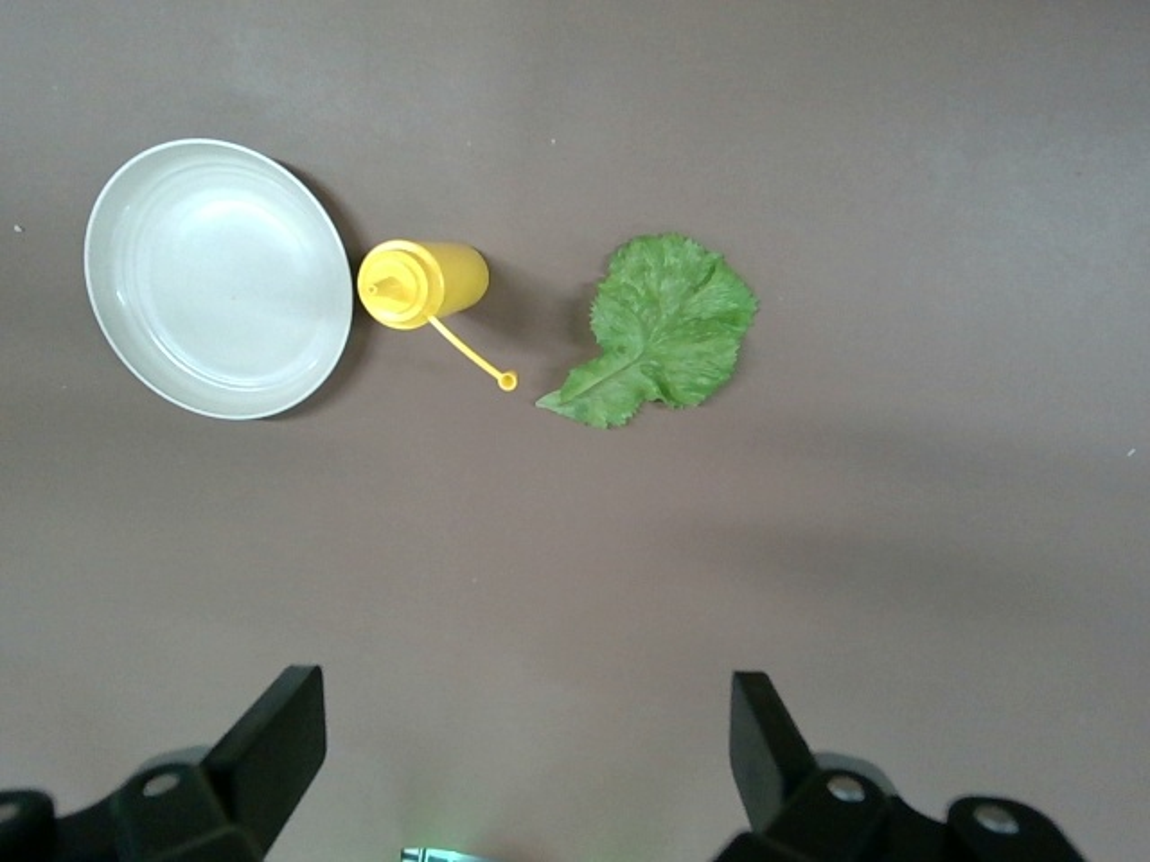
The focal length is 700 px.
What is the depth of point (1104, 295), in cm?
48.3
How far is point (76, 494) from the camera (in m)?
0.581
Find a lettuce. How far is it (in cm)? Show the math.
Pixel: (663, 333)
Endpoints: (615, 425), (706, 248)
Size in the image = √((706 - 615)² + (425 - 248)²) = 199 px
True size ≈ 14.4 cm
Depth = focal length × true size / size in the image = 700 × 14.4 / 199 = 50.7 cm
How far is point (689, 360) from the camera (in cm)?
50.0
